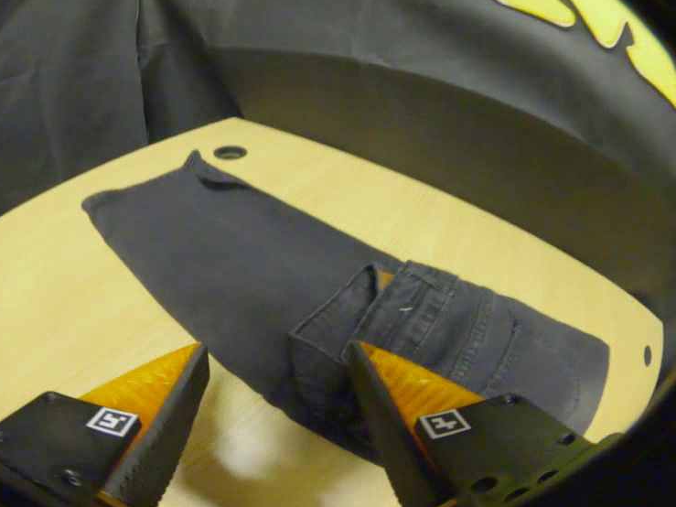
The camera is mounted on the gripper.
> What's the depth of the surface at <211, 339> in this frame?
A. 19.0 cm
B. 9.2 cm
A
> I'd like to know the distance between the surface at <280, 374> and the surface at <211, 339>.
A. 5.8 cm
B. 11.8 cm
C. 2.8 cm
A
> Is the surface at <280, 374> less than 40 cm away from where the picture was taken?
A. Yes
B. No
A
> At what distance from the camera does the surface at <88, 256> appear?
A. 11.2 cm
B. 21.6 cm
B
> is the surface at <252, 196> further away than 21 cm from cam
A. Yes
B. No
A
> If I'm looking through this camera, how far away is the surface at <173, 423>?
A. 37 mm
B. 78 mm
B
